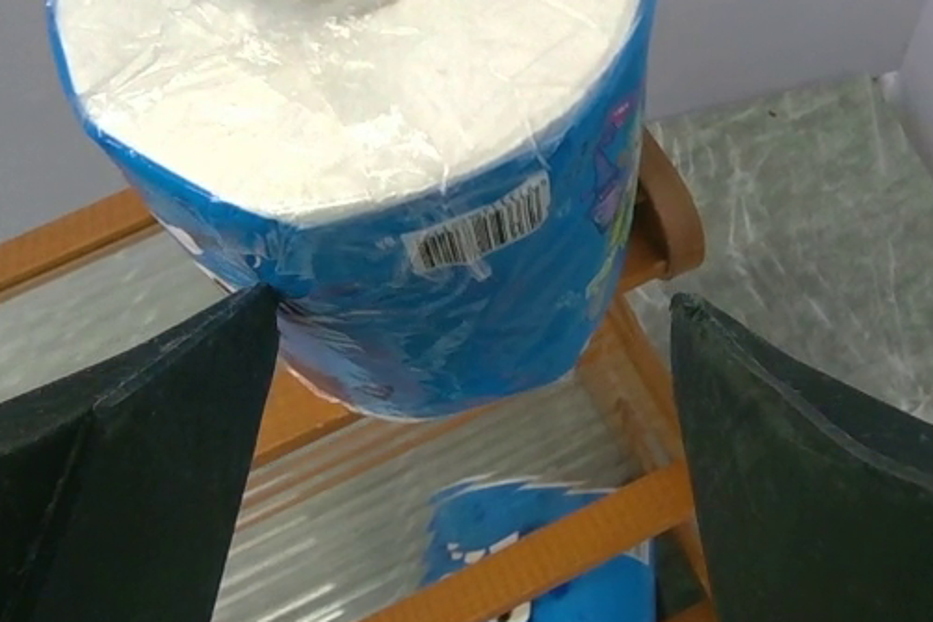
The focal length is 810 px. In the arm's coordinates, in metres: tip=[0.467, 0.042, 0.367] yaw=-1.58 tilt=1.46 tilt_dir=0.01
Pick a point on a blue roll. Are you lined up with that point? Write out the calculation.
Blue roll: pixel (591, 619)
Going straight down, the gripper lands at: (468, 309)
Error right in the image: about 0.006 m
Error up in the image: about -0.026 m
Image right, in the arm's axes = (cos(yaw), sin(yaw)) = (cos(-1.58), sin(-1.58)) = (-0.009, -1.000)
Image up, in the arm's axes = (-sin(yaw), cos(yaw)) = (1.000, -0.009)
Move = error right * image right + error up * image up = 0.006 * (-0.009, -1.000) + (-0.026) * (1.000, -0.009) = (-0.026, -0.006) m
Goal = tip + move = (0.467, 0.042) + (-0.026, -0.006) = (0.441, 0.036) m
Distance to move = sqrt((-0.026)^2 + (-0.006)^2) = 0.027 m
Lined up (within 0.02 m)? 0.027 >= 0.02, so no
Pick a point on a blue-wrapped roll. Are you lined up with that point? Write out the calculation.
Blue-wrapped roll: pixel (350, 8)
Going straight down, the gripper lands at: (468, 309)
Error right in the image: about -0.012 m
Error up in the image: about 0.036 m
Image right, in the arm's axes = (cos(yaw), sin(yaw)) = (cos(-1.58), sin(-1.58)) = (-0.009, -1.000)
Image up, in the arm's axes = (-sin(yaw), cos(yaw)) = (1.000, -0.009)
Move = error right * image right + error up * image up = -0.012 * (-0.009, -1.000) + 0.036 * (1.000, -0.009) = (0.036, 0.012) m
Goal = tip + move = (0.467, 0.042) + (0.036, 0.012) = (0.503, 0.054) m
Distance to move = sqrt(0.036^2 + 0.012^2) = 0.038 m
Lined up (within 0.02 m)? 0.038 >= 0.02, so no
